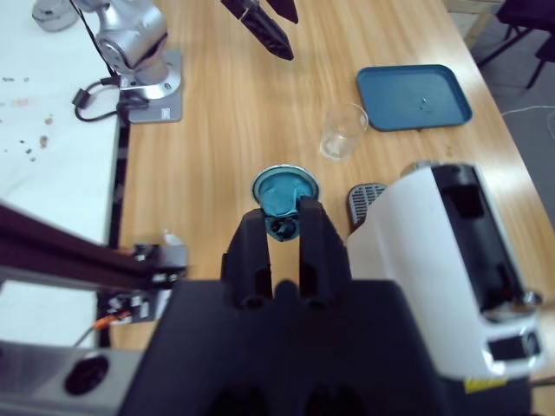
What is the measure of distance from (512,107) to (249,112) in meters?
1.91

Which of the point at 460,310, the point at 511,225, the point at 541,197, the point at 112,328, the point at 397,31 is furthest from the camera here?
the point at 541,197

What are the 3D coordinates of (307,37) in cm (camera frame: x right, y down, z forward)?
(5.5, -43.9, 61.7)

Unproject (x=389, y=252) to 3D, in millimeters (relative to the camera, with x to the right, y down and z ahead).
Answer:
(124, 38, 303)

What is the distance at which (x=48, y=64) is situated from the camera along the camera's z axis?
548 mm

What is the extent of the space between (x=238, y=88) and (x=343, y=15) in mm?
363

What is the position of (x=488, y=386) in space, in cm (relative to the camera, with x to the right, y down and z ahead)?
(19.6, 16.0, 24.0)

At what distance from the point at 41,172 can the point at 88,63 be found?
27.4 centimetres

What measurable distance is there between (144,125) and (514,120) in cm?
204.7

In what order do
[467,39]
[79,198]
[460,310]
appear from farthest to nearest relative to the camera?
[467,39], [79,198], [460,310]

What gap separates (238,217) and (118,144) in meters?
0.28

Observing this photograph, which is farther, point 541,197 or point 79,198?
point 541,197

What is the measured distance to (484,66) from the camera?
1.70m

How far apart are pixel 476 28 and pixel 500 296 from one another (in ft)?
4.85

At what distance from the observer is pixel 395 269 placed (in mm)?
292

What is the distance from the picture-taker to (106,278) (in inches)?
11.19

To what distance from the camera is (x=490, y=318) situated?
0.21 m

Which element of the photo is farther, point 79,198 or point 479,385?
point 79,198

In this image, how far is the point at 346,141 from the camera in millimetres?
450

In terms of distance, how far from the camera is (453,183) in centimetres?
25.5

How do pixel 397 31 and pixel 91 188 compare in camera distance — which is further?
pixel 397 31

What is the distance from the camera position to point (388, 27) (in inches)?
25.55

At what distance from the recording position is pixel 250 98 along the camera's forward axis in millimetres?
546
